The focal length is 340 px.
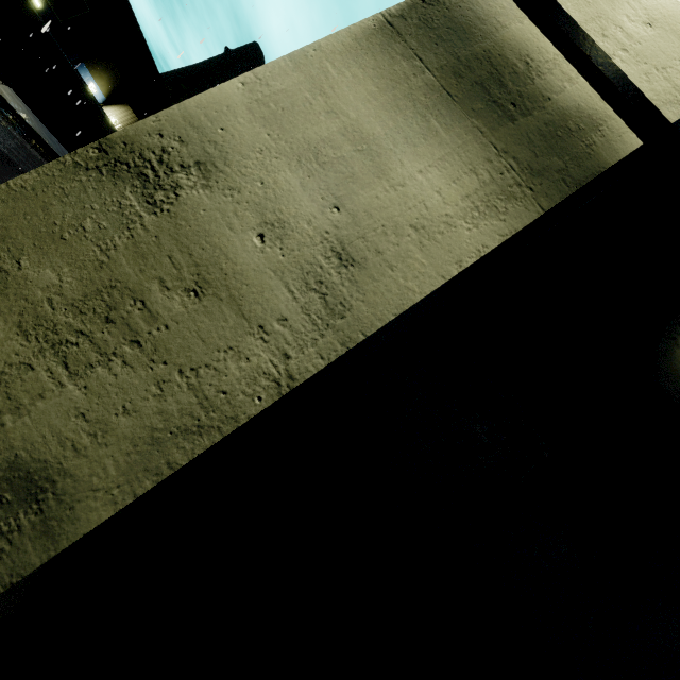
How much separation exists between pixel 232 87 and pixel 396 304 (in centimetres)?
85

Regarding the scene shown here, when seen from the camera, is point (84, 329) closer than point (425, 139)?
Yes

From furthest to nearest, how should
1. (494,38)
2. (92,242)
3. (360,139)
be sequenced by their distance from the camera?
(494,38), (360,139), (92,242)

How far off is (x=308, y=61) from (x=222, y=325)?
0.92m

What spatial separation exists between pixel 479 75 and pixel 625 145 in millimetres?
555

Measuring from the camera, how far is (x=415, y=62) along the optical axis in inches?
45.3

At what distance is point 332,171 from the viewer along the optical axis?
40.4 inches

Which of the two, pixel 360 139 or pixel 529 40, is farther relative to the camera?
pixel 529 40

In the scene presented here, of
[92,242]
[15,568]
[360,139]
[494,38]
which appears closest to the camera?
[15,568]

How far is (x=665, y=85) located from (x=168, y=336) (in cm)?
192

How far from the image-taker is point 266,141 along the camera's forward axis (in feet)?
3.36

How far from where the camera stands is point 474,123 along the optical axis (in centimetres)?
112

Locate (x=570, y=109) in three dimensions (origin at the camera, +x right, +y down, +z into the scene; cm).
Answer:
(80, -80, 118)

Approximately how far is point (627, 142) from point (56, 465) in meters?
1.95

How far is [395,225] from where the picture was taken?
1.01 meters

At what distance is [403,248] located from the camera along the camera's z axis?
100cm

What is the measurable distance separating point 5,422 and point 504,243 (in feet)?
4.59

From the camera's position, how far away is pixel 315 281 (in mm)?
948

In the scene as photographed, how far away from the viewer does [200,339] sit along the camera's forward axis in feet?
2.89

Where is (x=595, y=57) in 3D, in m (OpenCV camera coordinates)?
(0.88, -0.97, 1.17)

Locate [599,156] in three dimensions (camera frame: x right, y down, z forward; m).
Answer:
(0.88, -0.62, 1.15)

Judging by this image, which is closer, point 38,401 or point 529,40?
point 38,401

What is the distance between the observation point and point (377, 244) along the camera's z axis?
992mm
